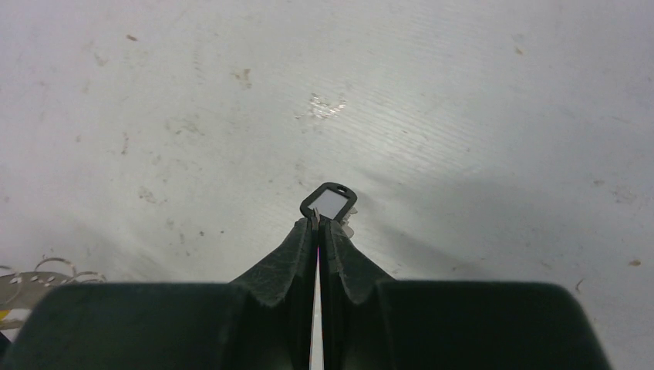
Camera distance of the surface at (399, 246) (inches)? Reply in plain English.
The surface at (399, 246) is at a depth of 8.6 in.
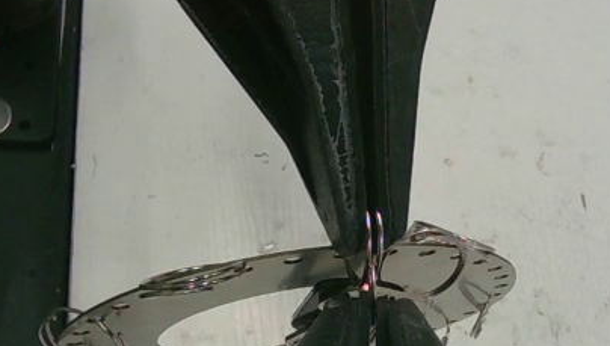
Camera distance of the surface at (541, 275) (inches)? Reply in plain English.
The surface at (541, 275) is at a depth of 17.0 in.
